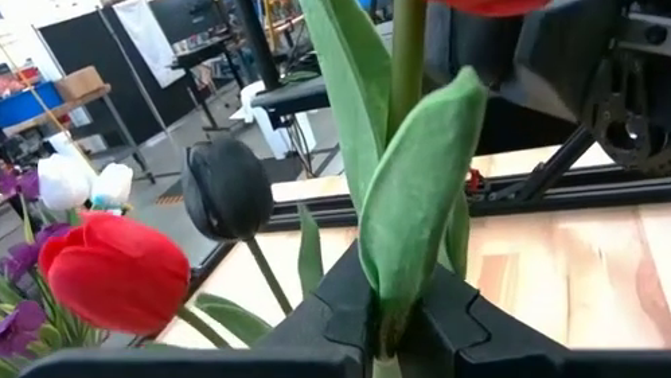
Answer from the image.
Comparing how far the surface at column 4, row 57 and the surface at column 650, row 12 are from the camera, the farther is the surface at column 4, row 57.
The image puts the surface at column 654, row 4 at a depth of 129 mm.
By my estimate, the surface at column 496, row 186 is 626 mm from the camera.
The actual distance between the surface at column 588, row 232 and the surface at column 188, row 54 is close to 4493 mm.
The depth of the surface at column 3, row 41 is 4016 mm.
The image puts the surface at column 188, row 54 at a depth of 4390 mm.
